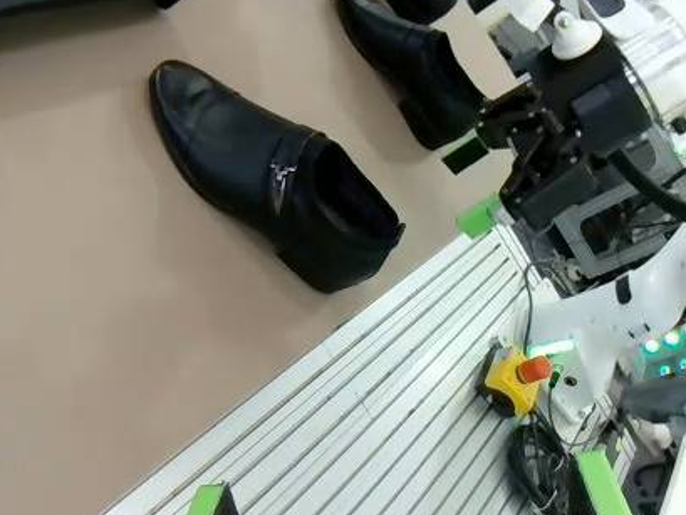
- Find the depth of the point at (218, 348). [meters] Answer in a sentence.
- The estimated depth of the point at (218, 348) from the camera is 0.491 m.
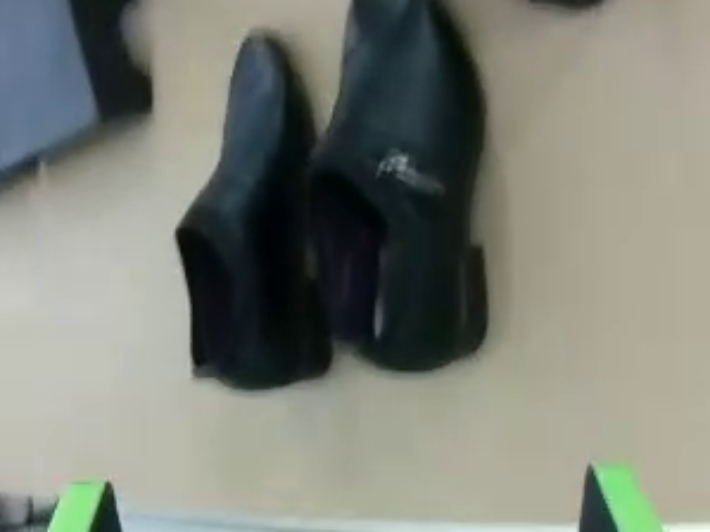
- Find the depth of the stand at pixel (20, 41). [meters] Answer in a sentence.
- The estimated depth of the stand at pixel (20, 41) from the camera is 0.786 m.
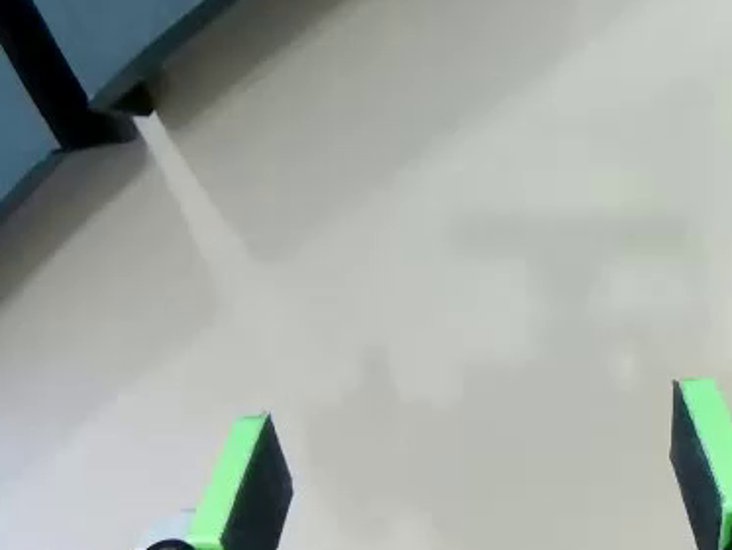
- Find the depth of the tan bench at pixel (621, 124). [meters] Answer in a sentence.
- The estimated depth of the tan bench at pixel (621, 124) from the camera is 0.232 m.
